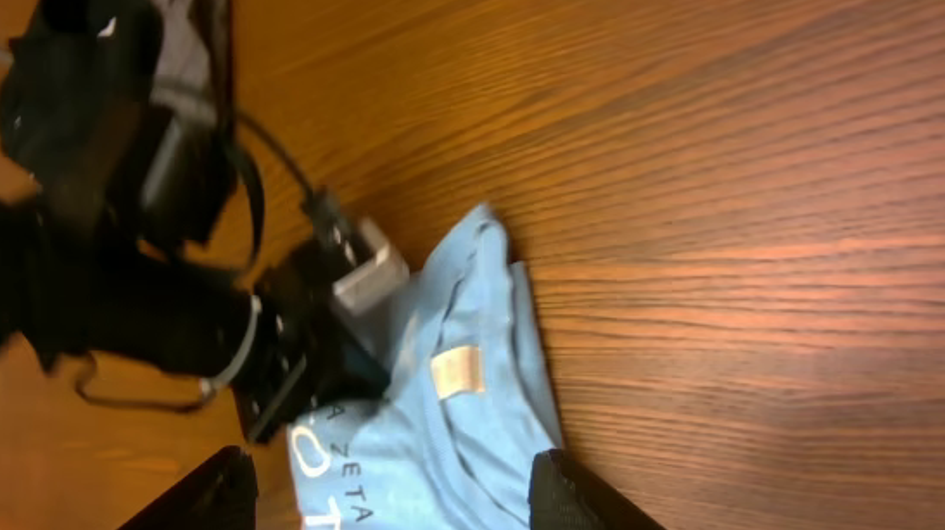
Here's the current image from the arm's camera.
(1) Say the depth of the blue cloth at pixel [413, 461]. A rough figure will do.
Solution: 348 mm
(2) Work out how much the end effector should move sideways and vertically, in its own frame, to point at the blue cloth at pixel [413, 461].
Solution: 13 mm right and 180 mm down
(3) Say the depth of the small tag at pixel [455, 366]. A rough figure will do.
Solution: 343 mm
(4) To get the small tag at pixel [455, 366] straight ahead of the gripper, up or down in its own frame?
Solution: down
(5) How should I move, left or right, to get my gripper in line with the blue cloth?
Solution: right
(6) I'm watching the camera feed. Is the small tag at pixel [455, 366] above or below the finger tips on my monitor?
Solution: above
